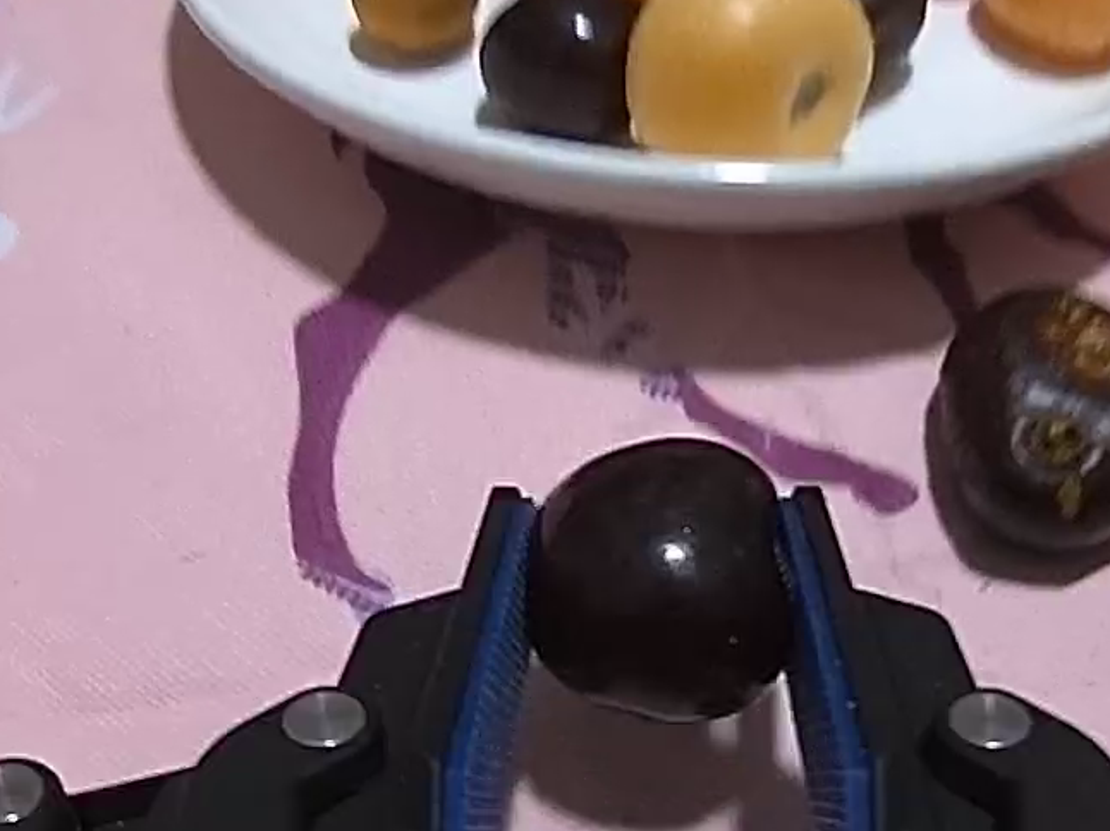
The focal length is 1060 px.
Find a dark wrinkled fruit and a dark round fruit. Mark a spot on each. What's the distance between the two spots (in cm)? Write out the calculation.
Dark wrinkled fruit: at (1062, 421), depth ~ 14.1 cm
Dark round fruit: at (652, 606), depth ~ 10.2 cm
Offset in the image plane ~ 6.0 cm
Depth offset = 14.1 - 10.2 = 3.9 cm
Total distance = sqrt(offset in the image plane**2 + depth offset**2) = sqrt(6.0**2 + 3.9**2) = 7.2 cm
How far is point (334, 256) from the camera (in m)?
0.19
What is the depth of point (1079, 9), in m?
0.20
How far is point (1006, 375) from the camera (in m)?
0.15
